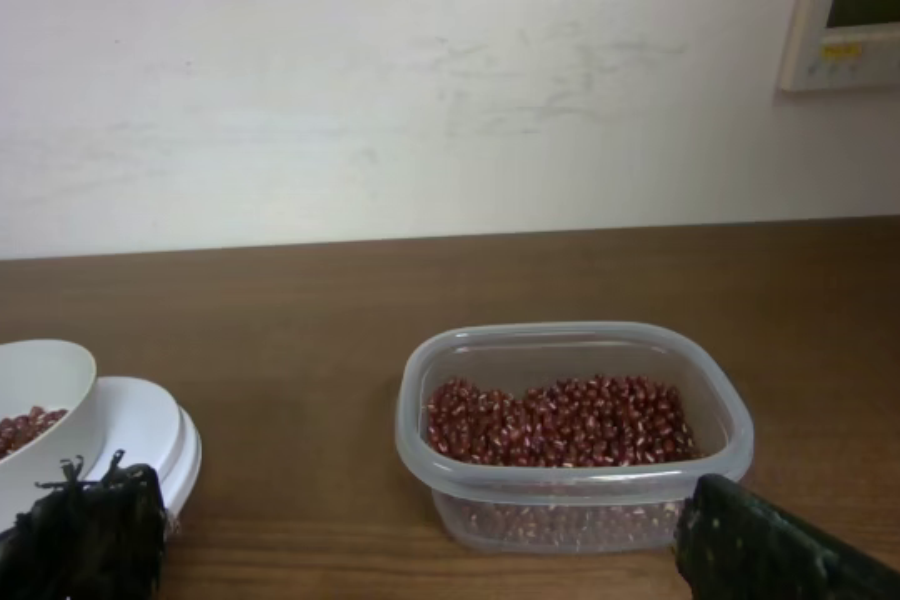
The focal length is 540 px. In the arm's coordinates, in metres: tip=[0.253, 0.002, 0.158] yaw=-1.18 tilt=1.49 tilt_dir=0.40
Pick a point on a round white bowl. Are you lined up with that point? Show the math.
Round white bowl: pixel (10, 377)
Spot straight below the gripper: below the image
Error right in the image ≈ -0.258 m
Error up in the image ≈ 0.187 m
Image right, in the arm's axes = (cos(yaw), sin(yaw)) = (cos(-1.18), sin(-1.18)) = (0.381, -0.925)
Image up, in the arm's axes = (-sin(yaw), cos(yaw)) = (0.925, 0.381)
Move = error right × image right + error up × image up = -0.258 × (0.381, -0.925) + 0.187 × (0.925, 0.381) = (0.075, 0.310) m
Target = tip + move = (0.253, 0.002) + (0.075, 0.310) = (0.328, 0.312) m
Length of the move = √(0.075² + 0.310²) = 0.319 m
Lined up (within 0.02 m)? 0.319 ≥ 0.02, so no
